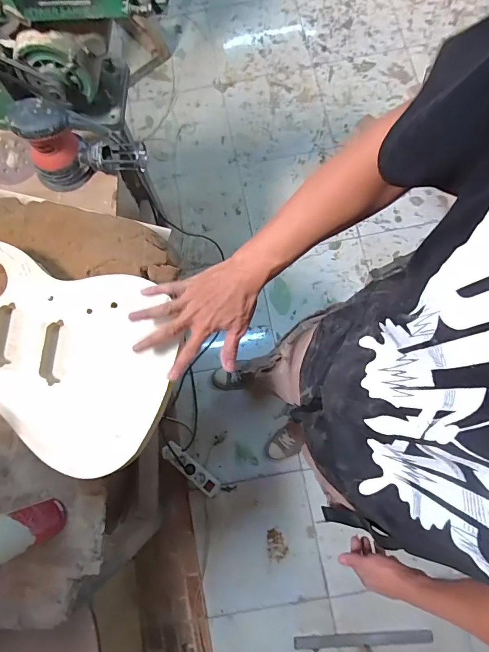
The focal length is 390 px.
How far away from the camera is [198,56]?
1756 mm

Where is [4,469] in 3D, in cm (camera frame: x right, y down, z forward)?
(-43.7, 26.4, 67.1)

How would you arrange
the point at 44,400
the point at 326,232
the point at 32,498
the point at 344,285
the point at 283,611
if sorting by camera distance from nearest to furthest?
1. the point at 326,232
2. the point at 44,400
3. the point at 32,498
4. the point at 283,611
5. the point at 344,285

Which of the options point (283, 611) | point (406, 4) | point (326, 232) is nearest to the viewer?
point (326, 232)

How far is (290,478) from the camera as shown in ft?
4.32

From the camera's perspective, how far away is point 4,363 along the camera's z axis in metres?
0.55

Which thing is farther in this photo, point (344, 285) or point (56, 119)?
point (344, 285)

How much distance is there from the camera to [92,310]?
56.5 cm

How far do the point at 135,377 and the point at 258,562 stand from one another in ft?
3.30

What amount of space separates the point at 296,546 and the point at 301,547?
0.02 metres

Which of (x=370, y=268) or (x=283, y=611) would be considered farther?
(x=370, y=268)

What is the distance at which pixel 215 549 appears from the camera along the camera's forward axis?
124.3 centimetres

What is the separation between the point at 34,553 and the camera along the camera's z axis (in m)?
0.61

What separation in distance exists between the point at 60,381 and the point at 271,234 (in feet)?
1.19

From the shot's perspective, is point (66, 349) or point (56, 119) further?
point (56, 119)

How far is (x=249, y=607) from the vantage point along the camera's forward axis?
1.21m

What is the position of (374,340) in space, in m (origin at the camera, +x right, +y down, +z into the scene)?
(0.132, 0.018, 0.408)

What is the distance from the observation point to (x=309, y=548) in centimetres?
125.5

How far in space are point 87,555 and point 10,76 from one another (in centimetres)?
83.4

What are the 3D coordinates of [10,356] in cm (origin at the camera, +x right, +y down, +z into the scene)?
(-35.1, 4.8, 56.0)

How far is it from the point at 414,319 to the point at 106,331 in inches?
16.78

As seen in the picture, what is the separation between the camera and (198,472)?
1282mm

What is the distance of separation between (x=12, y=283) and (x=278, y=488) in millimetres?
1067
